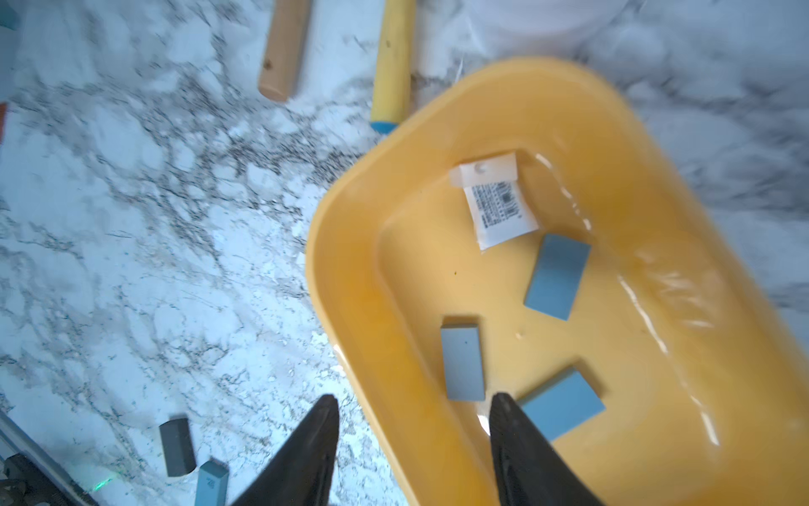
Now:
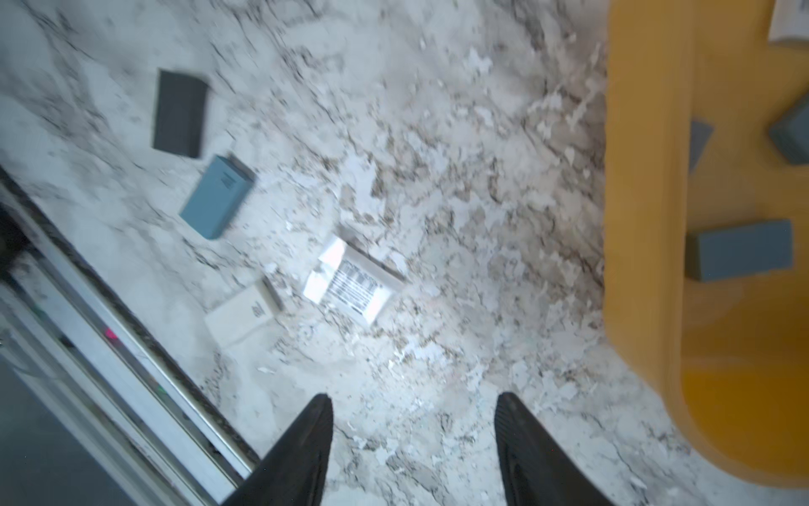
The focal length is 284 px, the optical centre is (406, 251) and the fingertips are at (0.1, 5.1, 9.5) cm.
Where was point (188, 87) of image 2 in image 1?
[176, 426]
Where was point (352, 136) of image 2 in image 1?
[270, 417]
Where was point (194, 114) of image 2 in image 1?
[183, 441]
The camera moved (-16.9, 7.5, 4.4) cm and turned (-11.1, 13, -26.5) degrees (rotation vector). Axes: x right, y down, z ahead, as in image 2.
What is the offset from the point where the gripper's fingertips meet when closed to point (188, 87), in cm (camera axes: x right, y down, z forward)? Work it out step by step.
In image 1: (176, 426)
Lens distortion: small
Without the rotation = (176, 426) rotated by (11.1, -13, 26.5) degrees = (8, 240)
Disparity in x = 8 - 188 = -180 px
Pixels from centre = 8 - 406 = -398 px
Depth = (focal length × move right - pixels from centre × move ahead) / disparity = (284 × (-16.9) - (-398) × 4.4) / (-180) = (-4799.6 - (-1751.2)) / (-180) = -3048.4 / (-180) = 16.9 cm
Right of the camera ≈ -13.1 cm
Down from the camera ≈ -9.1 cm
From the fingertips = (right, down, depth) - fingertips = (-13.1, -9.1, 16.9) - (0.1, 5.1, 9.5) = (-13.2, -14.2, 7.4) cm
Between the fingers? no
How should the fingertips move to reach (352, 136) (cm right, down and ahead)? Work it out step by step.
In image 1: (270, 417)
Lens distortion: small
Without the rotation = (270, 417) rotated by (11.1, -13, 26.5) degrees = (138, 275)
Disparity in x = 138 - 352 = -214 px
Pixels from centre = 138 - 406 = -268 px
Depth = (focal length × move right - pixels from centre × move ahead) / disparity = (284 × (-16.9) - (-268) × 4.4) / (-214) = (-4799.6 - (-1179.2)) / (-214) = -3620.4 / (-214) = 16.9 cm
Right of the camera ≈ -3.2 cm
Down from the camera ≈ -6.3 cm
From the fingertips = (right, down, depth) - fingertips = (-3.2, -6.3, 16.9) - (0.1, 5.1, 9.5) = (-3.3, -11.4, 7.4) cm
Between the fingers? no
